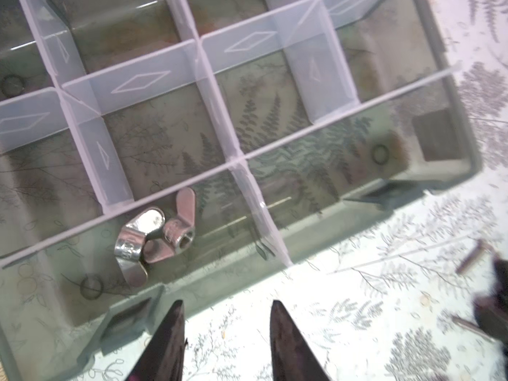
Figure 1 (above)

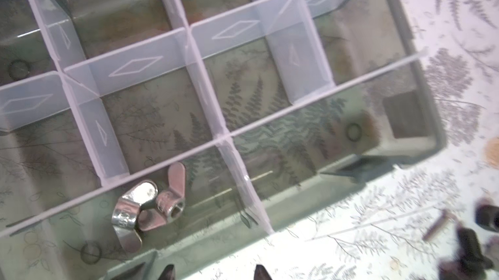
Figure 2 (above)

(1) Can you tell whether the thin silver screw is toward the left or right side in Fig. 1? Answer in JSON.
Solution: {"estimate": "right"}
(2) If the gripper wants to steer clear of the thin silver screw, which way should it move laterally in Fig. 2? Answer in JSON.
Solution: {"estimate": "left"}
